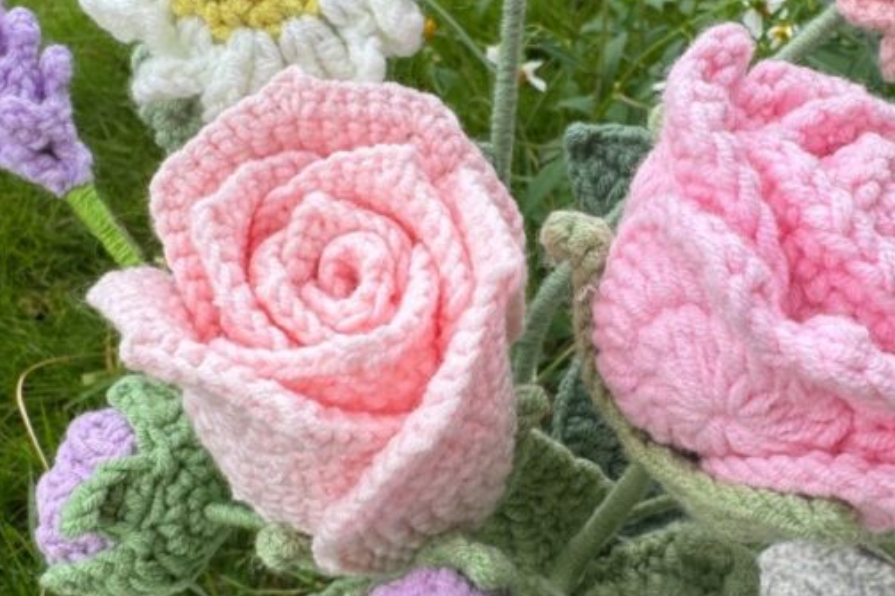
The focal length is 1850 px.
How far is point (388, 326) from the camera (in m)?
0.274
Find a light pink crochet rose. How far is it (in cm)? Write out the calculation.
Position in the image: (335, 312)
Edges: (278, 77), (399, 561)
Span in the image = √((399 − 278)² + (561 − 77)²) = 499 px
Actual span ≈ 7.7 cm
Depth = focal length × actual span ÷ span in the image = 1850 × 7.7 ÷ 499 = 28.5 cm
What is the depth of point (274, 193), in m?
0.289
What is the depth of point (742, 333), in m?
0.267
